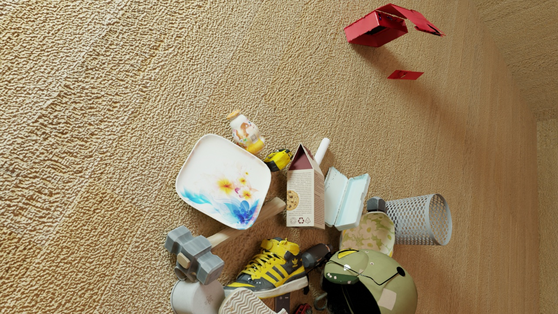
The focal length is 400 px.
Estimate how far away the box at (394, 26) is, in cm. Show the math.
Opposite edges: (346, 39), (435, 25)
Physical size across the view ≈ 29.0 cm
Apparent size = √((435 − 346)² + (39 − 25)²) = 90 px
Distance from the camera = focal length × physical size / apparent size = 400 × 29.0 / 90 = 128.9 cm
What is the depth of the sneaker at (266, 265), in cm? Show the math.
Opposite edges: (225, 286), (307, 286)
Physical size across the view ≈ 17.9 cm
Apparent size = 307 − 225 = 82 px
Distance from the camera = focal length × physical size / apparent size = 400 × 17.9 / 82 = 87.3 cm
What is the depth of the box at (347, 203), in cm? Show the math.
Opposite edges: (338, 171), (338, 230)
Physical size across the view ≈ 16.3 cm
Apparent size = 230 − 171 = 59 px
Distance from the camera = focal length × physical size / apparent size = 400 × 16.3 / 59 = 110.5 cm
